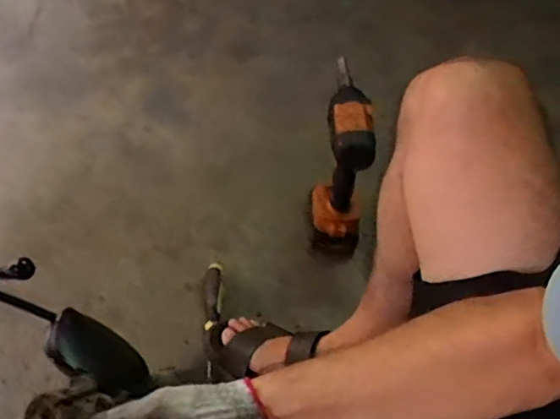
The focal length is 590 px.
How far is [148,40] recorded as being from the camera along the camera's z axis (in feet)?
4.796

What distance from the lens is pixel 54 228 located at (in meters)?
1.016

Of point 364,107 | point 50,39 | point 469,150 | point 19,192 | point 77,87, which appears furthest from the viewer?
point 50,39

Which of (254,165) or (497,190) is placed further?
(254,165)

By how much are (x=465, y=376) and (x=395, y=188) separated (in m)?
0.204

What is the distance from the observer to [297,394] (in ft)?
1.428

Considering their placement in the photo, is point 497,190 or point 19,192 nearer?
point 497,190

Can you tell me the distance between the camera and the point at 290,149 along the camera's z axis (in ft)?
4.046

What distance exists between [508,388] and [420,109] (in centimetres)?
23.4

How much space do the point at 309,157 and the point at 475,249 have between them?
0.737 m

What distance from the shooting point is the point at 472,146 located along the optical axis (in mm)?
486

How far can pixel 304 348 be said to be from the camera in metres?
0.799

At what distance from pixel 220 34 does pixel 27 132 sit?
566 mm

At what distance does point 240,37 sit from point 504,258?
1181mm

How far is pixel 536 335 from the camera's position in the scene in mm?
438

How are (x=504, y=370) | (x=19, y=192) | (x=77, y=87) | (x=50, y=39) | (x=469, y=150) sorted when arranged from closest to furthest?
(x=504, y=370), (x=469, y=150), (x=19, y=192), (x=77, y=87), (x=50, y=39)

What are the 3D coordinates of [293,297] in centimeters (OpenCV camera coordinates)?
(2.1, 14.3, 96.4)

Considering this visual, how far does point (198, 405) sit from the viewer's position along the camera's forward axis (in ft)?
1.373

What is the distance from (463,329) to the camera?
0.442 m

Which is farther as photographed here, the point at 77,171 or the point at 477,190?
the point at 77,171

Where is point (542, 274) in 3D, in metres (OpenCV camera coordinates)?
(0.211, 0.053, 0.478)

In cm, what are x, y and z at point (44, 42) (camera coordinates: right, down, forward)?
(-56.2, -39.8, 141.9)

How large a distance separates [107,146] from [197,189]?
204mm
